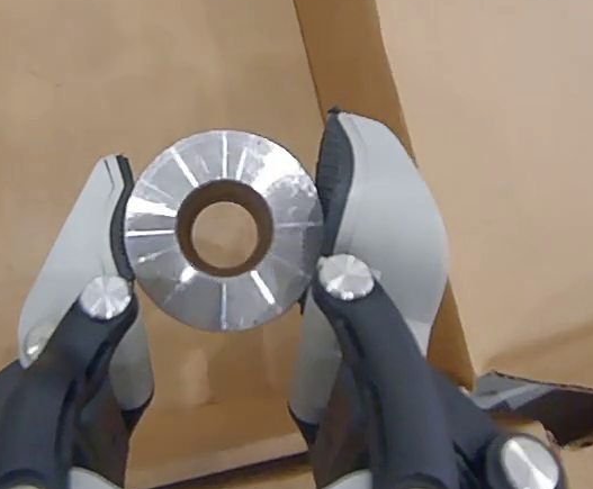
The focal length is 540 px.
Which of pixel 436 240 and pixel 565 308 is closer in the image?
pixel 436 240

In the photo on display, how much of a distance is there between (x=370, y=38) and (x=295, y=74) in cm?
6.3

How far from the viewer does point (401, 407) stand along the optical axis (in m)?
0.08

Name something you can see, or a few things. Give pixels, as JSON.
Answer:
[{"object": "shiny metal ring", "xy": [225, 246]}]

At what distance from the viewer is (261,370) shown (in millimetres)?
236

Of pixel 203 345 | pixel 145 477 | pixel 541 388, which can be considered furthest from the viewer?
pixel 203 345

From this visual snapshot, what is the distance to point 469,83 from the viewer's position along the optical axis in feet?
0.69

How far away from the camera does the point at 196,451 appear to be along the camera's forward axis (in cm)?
17.0

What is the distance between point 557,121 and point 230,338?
17.1 centimetres

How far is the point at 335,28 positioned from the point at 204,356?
15.1 cm

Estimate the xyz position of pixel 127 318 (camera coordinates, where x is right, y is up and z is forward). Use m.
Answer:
(-0.028, -0.012, 0.089)

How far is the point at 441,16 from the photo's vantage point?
0.21 m

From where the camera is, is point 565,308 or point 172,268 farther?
point 565,308

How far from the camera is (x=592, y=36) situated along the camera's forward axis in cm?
28.0

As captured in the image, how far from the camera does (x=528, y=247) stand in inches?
8.17

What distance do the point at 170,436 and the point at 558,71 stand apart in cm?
22.8

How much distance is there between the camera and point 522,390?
0.604 ft

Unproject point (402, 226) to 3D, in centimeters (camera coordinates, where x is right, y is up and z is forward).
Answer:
(1.9, 0.3, 10.3)
